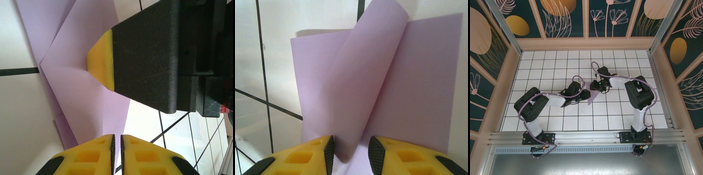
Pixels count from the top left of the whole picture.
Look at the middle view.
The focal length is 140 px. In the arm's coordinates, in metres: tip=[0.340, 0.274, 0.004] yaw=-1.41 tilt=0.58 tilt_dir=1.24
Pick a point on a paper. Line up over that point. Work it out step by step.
Paper: at (421, 73)
Spot straight below the gripper: (354, 142)
Gap right in the picture ≈ 0.037 m
Gap up in the picture ≈ 0.046 m
Picture right, in the arm's axes = (cos(yaw), sin(yaw)) = (cos(-1.41), sin(-1.41)) = (0.160, -0.987)
Picture up, in the arm's axes = (-sin(yaw), cos(yaw)) = (0.987, 0.160)
Move = gap right * picture right + gap up * picture up = 0.037 * (0.160, -0.987) + 0.046 * (0.987, 0.160) = (0.051, -0.029) m
Target = tip + move = (0.340, 0.274) + (0.051, -0.029) = (0.391, 0.245) m
Length of the move = sqrt(0.051^2 + (-0.029)^2) = 0.059 m
Already lined up (within 0.02 m)? 0.059 >= 0.02, so no
